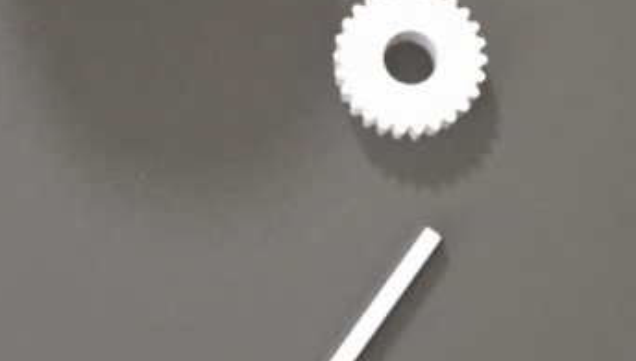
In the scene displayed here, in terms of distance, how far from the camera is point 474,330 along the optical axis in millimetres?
233

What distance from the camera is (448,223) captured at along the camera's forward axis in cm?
23.6

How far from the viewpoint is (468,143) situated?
237mm

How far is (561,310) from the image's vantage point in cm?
23.3

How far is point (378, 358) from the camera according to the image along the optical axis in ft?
0.77

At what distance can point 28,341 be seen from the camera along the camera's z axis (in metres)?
0.23

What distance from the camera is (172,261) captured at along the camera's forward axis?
0.24 meters

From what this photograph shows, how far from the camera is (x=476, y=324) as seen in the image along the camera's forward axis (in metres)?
0.23

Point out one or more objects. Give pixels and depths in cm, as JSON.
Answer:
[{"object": "gear", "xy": [424, 30], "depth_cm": 22.8}]
